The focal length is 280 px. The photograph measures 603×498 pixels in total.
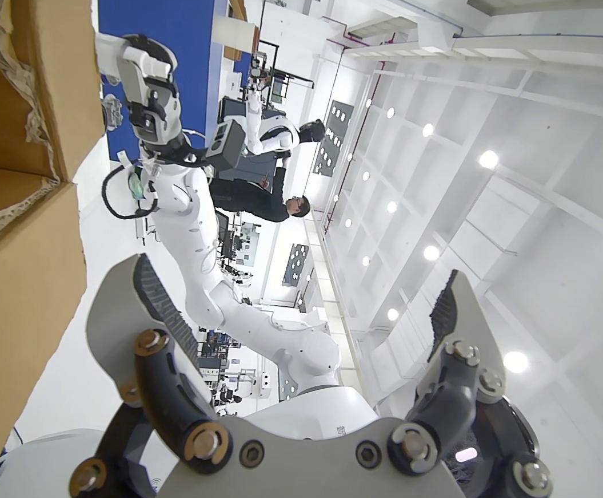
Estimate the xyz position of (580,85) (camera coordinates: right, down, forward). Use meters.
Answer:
(4.325, -2.555, 3.855)

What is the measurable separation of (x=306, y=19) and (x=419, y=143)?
16.931ft

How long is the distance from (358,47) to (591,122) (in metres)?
7.647

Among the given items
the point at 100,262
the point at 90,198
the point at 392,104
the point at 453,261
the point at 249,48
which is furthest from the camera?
the point at 392,104

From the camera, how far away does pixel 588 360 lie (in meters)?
3.463

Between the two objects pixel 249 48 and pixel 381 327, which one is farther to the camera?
pixel 381 327

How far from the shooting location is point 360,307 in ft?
28.232

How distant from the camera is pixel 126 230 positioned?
99.03 inches

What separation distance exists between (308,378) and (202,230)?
15.22 inches

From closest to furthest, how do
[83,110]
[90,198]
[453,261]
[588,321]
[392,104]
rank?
[83,110] → [90,198] → [588,321] → [453,261] → [392,104]

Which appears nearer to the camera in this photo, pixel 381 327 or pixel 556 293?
pixel 556 293

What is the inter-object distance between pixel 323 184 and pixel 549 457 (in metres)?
9.472

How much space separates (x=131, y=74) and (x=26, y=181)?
226 mm

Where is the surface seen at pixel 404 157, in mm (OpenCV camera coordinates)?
(3094, -2742, 8191)

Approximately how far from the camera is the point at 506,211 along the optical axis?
5.393 m

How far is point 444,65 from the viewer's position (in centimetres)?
721.5

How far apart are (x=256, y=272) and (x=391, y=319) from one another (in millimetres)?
4926

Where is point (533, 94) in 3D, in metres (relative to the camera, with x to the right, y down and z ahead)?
(4.367, -2.933, 4.883)

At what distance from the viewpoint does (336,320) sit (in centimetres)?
883.5

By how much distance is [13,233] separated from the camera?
0.158 metres

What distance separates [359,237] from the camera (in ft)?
30.957

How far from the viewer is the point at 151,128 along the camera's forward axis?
0.377 meters

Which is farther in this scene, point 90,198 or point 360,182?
point 360,182
